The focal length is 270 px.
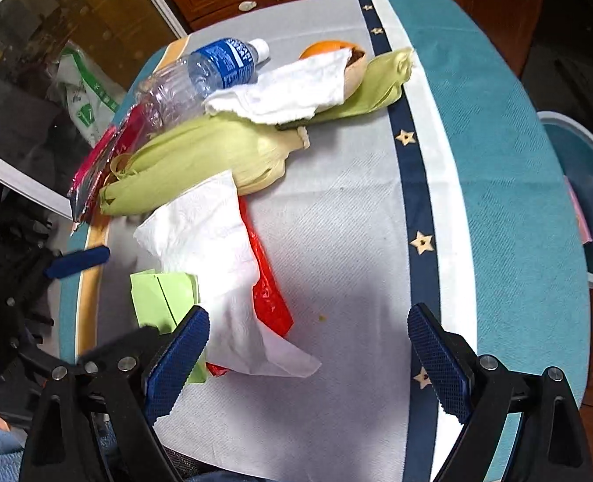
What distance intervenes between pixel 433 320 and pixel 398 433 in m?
0.11

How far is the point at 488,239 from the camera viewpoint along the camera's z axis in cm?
15.6

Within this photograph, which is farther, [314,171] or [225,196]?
[314,171]

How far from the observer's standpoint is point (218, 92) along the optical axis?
16.8 cm

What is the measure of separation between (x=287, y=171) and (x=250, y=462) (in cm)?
23.7

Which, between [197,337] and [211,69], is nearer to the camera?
[197,337]

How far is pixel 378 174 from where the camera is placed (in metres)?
0.19

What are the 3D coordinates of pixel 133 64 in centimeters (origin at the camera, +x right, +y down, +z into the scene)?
(-69.1, -72.7, 79.4)

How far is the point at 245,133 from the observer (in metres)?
0.17

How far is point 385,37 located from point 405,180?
207mm

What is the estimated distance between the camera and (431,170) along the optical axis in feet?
0.60

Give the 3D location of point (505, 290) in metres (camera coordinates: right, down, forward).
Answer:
(0.142, 0.035, 0.142)

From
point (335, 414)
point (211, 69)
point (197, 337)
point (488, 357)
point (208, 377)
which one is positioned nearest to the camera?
point (488, 357)

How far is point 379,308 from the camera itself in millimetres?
165

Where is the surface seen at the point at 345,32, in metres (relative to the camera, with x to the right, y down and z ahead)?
(0.058, -0.261, 0.260)

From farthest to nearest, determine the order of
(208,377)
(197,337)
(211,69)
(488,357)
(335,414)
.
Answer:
(211,69) → (208,377) → (335,414) → (197,337) → (488,357)

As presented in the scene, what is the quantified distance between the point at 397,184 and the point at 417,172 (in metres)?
0.02

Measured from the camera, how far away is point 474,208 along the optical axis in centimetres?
16.4

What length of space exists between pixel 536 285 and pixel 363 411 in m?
0.15

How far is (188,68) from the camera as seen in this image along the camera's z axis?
0.648 feet

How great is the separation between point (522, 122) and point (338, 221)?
0.20m

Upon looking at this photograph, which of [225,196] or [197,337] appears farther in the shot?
[225,196]

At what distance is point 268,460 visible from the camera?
150 millimetres
